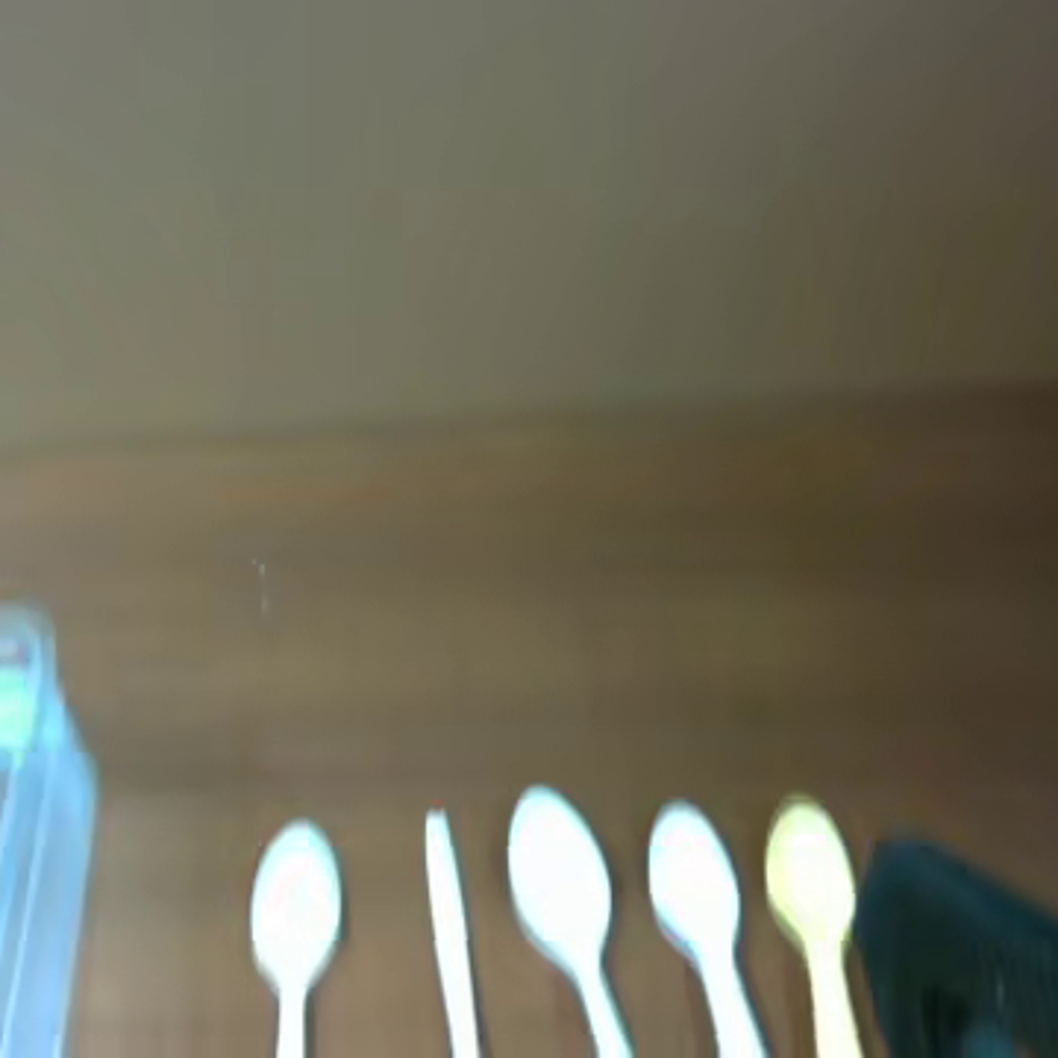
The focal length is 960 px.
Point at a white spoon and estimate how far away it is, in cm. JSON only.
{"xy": [556, 865], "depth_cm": 38.8}
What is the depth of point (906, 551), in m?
0.51
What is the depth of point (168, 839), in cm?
41.5
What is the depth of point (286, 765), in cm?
43.7
